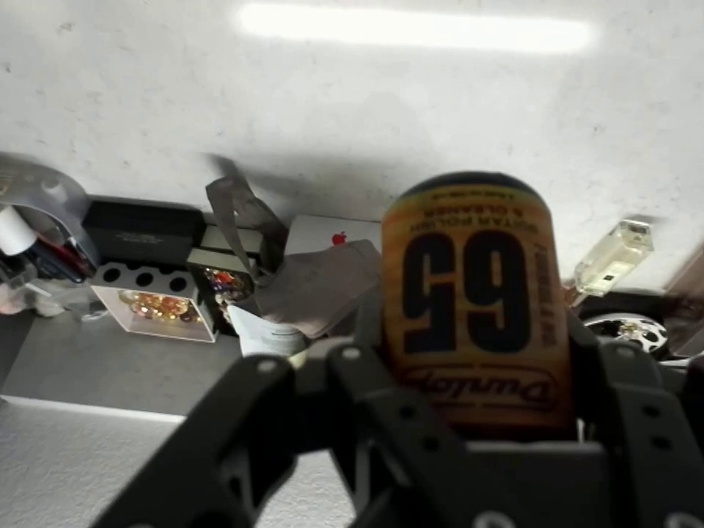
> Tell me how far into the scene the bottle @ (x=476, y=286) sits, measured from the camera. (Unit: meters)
The camera is 0.130 m from the bottle @ (x=476, y=286).
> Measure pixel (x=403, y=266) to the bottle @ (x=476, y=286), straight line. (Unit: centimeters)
roughly 2.0 cm
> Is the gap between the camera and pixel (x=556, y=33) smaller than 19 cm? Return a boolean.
False
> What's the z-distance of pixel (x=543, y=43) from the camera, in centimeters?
Roughly 33.4 cm from the viewpoint.
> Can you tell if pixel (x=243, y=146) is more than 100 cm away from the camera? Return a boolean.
False
